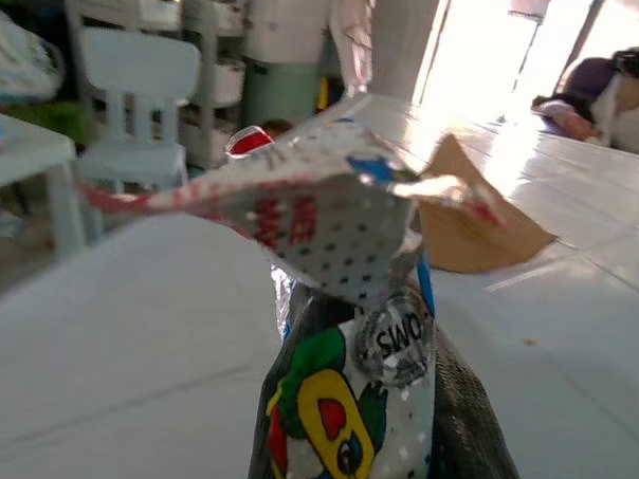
Tell me whether the point at x=468, y=308 is closer to the camera than the point at x=622, y=274. Reply YES or NO. YES
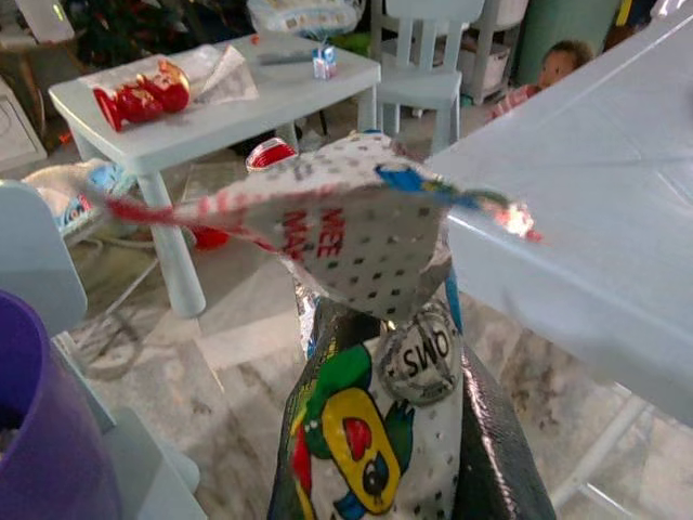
Tell me whether the point at x=166, y=248 is closer to the camera than the point at x=28, y=251. Reply YES or NO. NO
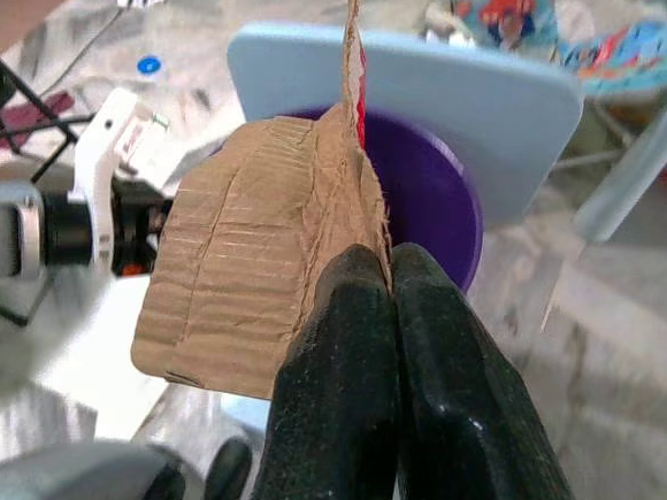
Tell me whether the cardboard at x=259, y=263 is closer to the camera than the point at x=322, y=64. Reply YES or NO. YES
